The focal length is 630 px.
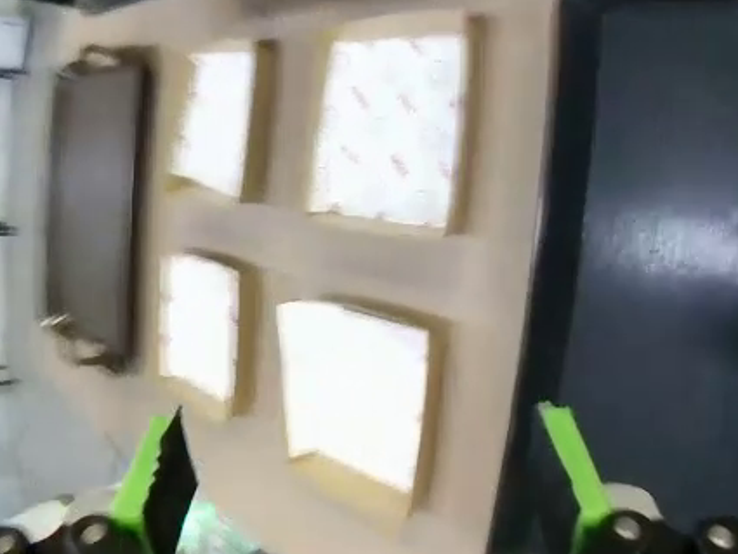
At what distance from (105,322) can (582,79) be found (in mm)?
643

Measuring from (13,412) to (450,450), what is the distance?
399.1cm

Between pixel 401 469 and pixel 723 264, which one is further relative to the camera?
pixel 401 469

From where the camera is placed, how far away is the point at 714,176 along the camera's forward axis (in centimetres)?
29.3

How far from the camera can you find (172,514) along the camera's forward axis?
0.118m

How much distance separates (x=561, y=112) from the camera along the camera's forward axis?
329mm

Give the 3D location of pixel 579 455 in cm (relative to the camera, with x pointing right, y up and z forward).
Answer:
(4.0, -3.4, 11.3)

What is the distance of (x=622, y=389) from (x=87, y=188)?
693 millimetres

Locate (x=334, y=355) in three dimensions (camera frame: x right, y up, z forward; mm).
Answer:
(-26, -58, 464)

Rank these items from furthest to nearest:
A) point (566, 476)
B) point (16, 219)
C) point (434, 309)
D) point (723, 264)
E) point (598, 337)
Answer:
point (16, 219) > point (434, 309) > point (598, 337) > point (723, 264) > point (566, 476)

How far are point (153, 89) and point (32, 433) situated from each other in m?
3.421

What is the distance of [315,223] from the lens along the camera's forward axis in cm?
49.0

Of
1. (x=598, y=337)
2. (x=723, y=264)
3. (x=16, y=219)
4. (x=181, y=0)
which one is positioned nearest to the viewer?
(x=723, y=264)

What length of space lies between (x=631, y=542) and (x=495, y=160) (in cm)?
31.8

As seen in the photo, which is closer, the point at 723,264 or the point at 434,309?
the point at 723,264

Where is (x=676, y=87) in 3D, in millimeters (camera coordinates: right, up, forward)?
(166, 100, 301)

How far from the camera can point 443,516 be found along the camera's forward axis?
42.7 centimetres

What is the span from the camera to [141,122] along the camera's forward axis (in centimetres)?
66.1

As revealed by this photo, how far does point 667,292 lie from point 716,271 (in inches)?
1.17

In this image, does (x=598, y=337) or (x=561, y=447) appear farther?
(x=598, y=337)

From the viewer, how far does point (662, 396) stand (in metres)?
0.318

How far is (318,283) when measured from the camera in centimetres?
49.3

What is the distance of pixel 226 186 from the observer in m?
0.547
